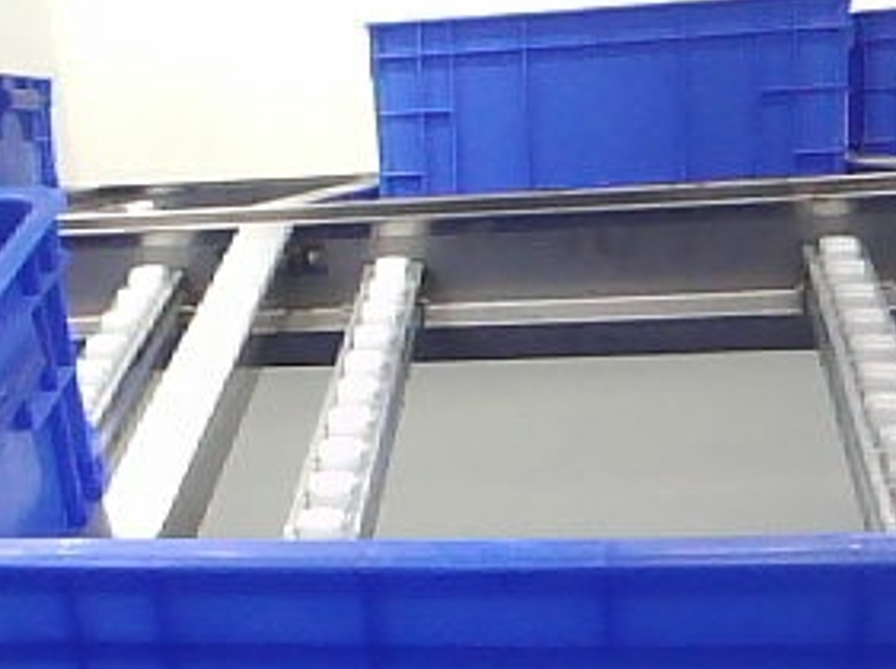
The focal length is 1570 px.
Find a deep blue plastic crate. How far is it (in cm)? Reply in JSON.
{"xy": [725, 87], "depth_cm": 143.3}
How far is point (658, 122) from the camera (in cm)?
145.3
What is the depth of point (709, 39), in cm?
142.3
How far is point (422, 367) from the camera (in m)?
1.126
